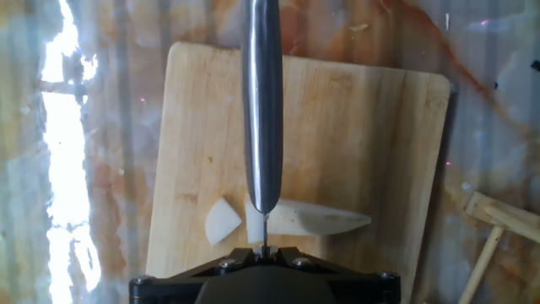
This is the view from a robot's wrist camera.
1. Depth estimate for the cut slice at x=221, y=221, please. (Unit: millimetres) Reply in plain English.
The range from the camera to the cut slice at x=221, y=221 is 328 mm.
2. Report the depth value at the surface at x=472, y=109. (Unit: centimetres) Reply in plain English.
The distance between the lens and the surface at x=472, y=109 is 32.9 cm.
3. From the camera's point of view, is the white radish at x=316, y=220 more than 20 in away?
No
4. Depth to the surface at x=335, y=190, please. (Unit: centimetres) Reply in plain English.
In camera coordinates, the surface at x=335, y=190 has a depth of 32.6 cm.
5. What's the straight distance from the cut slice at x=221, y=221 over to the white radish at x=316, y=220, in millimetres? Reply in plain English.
The direct distance between the cut slice at x=221, y=221 and the white radish at x=316, y=220 works out to 82 mm.
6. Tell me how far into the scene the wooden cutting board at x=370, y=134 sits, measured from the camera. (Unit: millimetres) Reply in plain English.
The wooden cutting board at x=370, y=134 has a depth from the camera of 319 mm.
